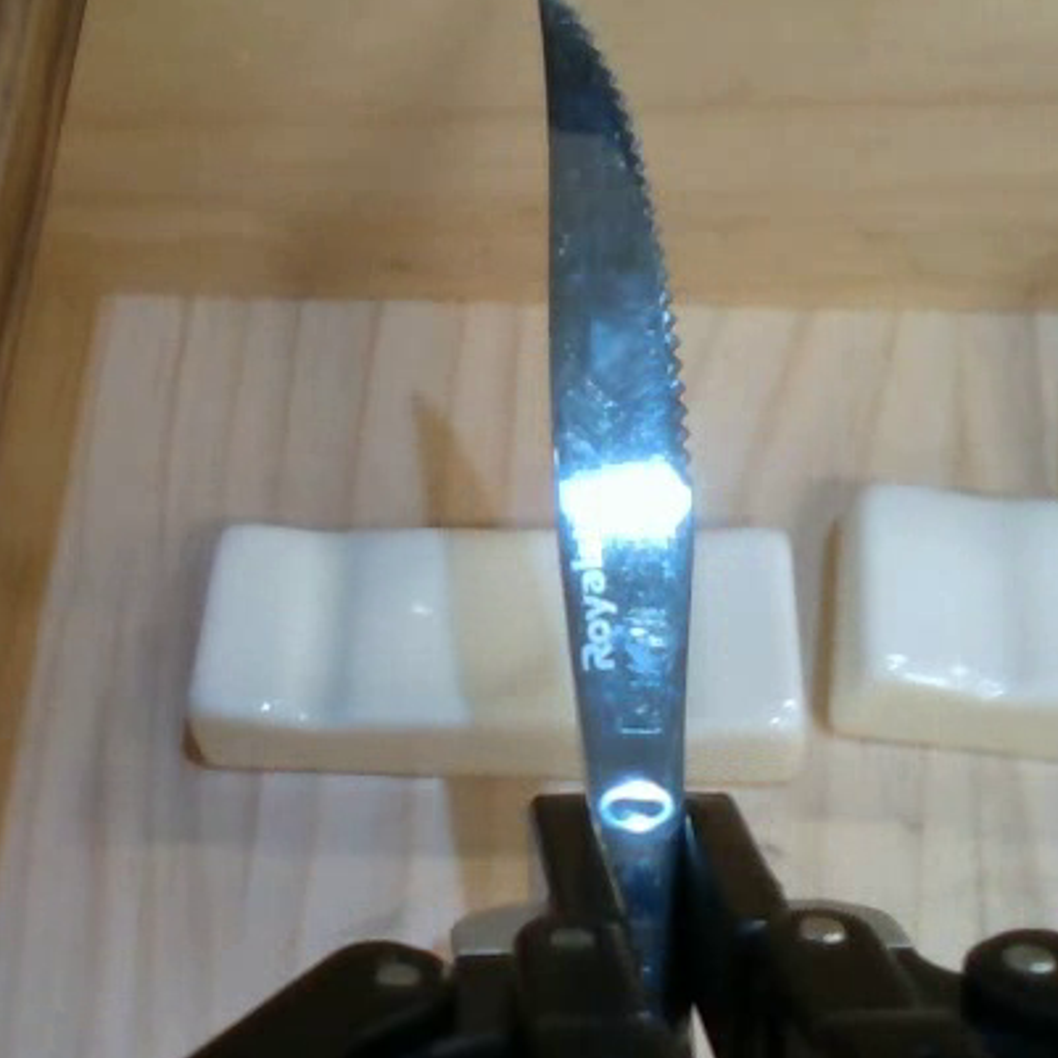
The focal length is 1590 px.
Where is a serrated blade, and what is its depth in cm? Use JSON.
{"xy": [613, 373], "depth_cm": 17.5}
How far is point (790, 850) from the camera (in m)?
0.275
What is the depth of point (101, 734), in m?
0.301
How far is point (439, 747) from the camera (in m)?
0.279
